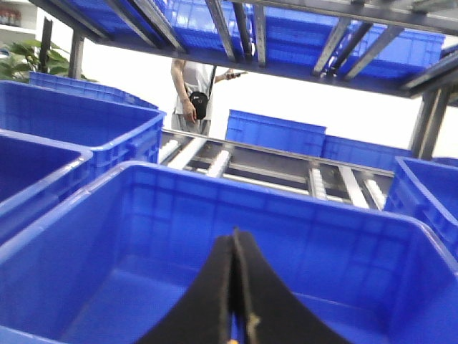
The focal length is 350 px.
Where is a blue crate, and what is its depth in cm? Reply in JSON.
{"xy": [247, 128], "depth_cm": 156.5}
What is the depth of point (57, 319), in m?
0.389
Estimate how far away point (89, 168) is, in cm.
52.3
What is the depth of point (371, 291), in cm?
51.4
